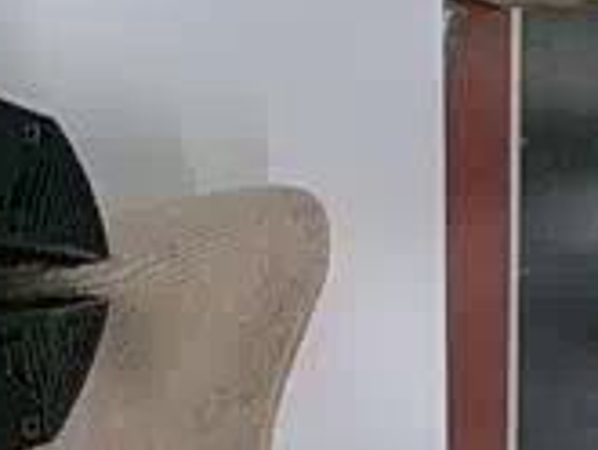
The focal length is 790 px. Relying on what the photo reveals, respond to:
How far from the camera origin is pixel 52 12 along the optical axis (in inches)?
10.85

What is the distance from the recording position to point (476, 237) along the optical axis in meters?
2.786

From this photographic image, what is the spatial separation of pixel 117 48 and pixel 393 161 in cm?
20.8

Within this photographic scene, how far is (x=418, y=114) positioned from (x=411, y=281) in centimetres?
10.4

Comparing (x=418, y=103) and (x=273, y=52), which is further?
(x=418, y=103)

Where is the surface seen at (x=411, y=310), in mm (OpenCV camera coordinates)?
(72, 54, 490)

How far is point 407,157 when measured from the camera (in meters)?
0.479

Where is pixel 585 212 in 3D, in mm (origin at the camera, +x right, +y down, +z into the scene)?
(1483, -65, 3948)

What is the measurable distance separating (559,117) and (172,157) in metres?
3.484

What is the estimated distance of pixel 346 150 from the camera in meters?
0.424

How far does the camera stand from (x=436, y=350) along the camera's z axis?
0.523 m

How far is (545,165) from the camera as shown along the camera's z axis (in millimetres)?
3404

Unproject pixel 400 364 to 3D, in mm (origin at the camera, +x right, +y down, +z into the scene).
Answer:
(64, 88, 484)

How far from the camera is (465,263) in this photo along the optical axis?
8.890 ft

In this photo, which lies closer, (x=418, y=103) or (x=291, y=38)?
(x=291, y=38)

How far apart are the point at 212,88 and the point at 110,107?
5.5cm

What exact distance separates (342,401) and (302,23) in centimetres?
20.0

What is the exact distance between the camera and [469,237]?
272.3 cm

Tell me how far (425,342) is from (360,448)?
0.310 feet

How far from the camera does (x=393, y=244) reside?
1.540 feet
